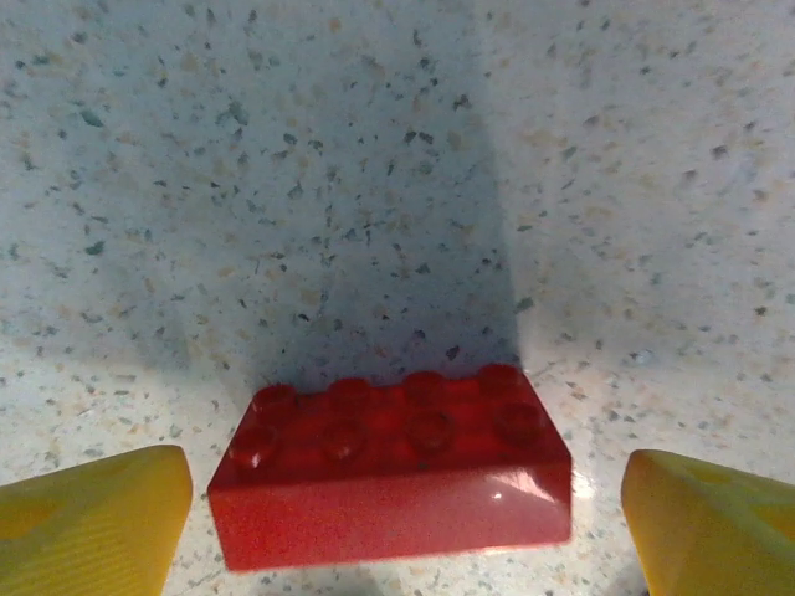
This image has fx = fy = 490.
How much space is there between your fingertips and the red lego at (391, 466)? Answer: 0.4 inches
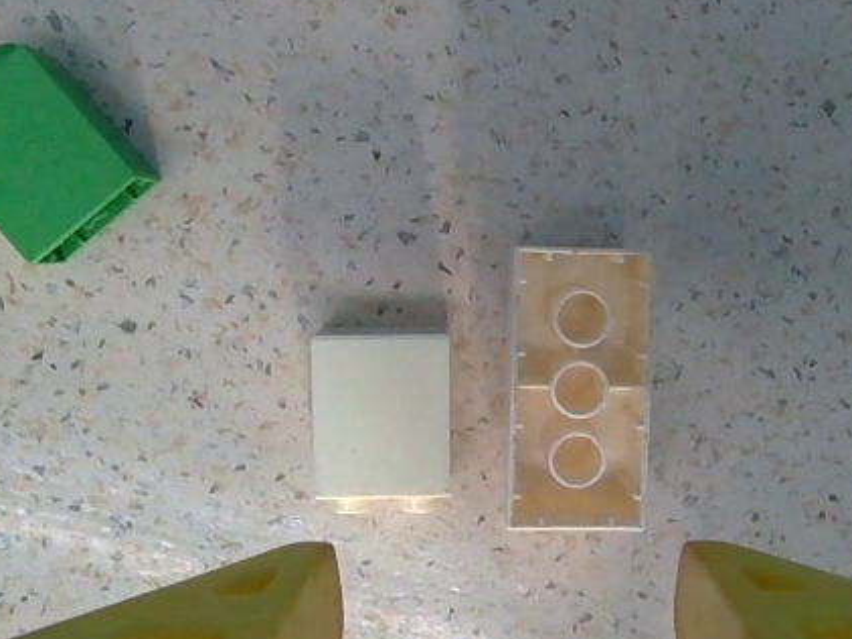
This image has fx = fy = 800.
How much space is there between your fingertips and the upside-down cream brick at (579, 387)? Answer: 3.4 inches
